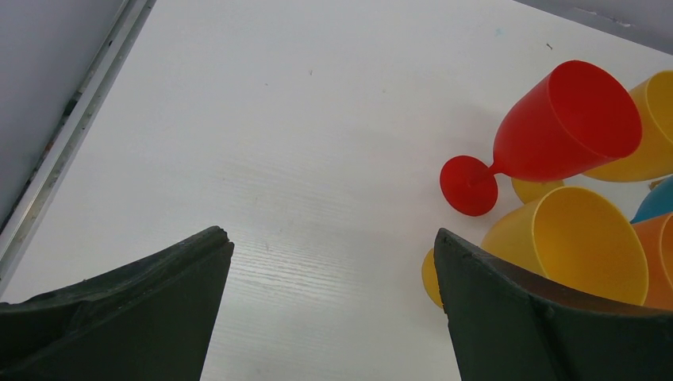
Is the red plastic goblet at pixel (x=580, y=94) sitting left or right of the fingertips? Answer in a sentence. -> To center on the red plastic goblet at pixel (x=580, y=94), the arm must translate right.
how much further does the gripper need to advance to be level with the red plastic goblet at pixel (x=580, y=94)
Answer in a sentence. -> The along-axis distance from the fingertips to the red plastic goblet at pixel (x=580, y=94) works out to 6.5 in.
